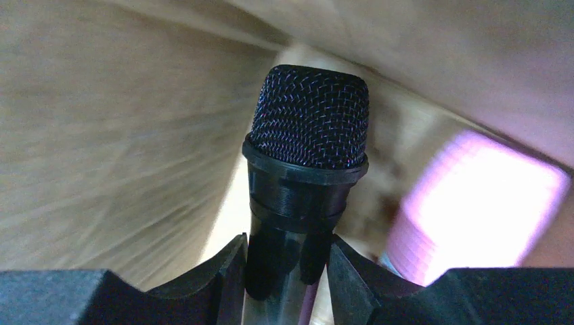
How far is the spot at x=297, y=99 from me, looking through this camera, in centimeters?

10.1 cm

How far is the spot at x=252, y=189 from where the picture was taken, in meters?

0.113 m

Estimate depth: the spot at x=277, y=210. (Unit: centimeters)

10.9 cm

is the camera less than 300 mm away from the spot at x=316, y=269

yes

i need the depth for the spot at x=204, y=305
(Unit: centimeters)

6.4 cm

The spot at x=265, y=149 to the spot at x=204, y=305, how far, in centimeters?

5.5 cm

